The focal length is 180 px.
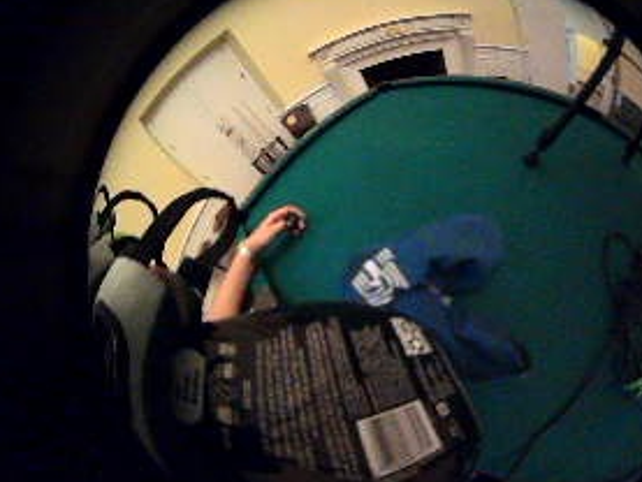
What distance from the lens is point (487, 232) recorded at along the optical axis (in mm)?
198

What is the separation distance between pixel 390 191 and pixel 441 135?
0.857 feet

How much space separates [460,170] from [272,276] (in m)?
0.54

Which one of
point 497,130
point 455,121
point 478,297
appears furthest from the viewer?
point 455,121

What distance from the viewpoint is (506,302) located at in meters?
0.14

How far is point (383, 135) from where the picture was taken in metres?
0.55

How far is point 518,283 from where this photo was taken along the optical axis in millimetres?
141

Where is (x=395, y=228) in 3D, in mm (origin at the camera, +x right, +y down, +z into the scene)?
(141, -26, 319)

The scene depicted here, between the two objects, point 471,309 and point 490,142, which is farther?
point 490,142

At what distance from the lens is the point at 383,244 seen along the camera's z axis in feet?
1.04

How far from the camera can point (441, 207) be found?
0.28 metres

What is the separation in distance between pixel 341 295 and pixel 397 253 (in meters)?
0.13

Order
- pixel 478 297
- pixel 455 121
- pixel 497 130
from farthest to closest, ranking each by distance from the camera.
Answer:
pixel 455 121 → pixel 497 130 → pixel 478 297

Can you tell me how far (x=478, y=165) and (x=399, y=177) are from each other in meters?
0.19

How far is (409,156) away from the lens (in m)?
0.41

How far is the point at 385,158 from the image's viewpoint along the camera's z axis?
45.8 centimetres

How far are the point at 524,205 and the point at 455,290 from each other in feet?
0.72

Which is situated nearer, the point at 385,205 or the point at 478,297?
the point at 478,297

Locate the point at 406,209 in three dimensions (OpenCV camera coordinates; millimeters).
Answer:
(170, -67, 325)

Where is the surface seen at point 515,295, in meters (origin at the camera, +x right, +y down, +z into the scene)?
(0.268, 0.075, 0.138)

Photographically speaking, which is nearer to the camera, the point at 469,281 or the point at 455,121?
the point at 469,281

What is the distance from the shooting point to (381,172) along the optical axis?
0.43 meters

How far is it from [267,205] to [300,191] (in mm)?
211
